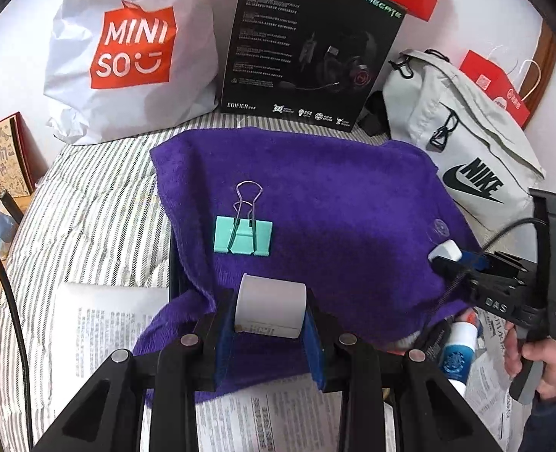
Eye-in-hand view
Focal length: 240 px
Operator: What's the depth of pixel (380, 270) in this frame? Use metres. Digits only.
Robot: 0.197
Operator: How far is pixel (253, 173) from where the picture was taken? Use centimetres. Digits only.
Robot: 22.8
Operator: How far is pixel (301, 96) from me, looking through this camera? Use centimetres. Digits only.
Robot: 29.4
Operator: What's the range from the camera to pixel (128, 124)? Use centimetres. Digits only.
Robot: 21.2
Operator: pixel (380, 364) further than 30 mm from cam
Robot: Yes.
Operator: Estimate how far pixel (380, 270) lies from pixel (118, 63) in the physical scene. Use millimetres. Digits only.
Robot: 314
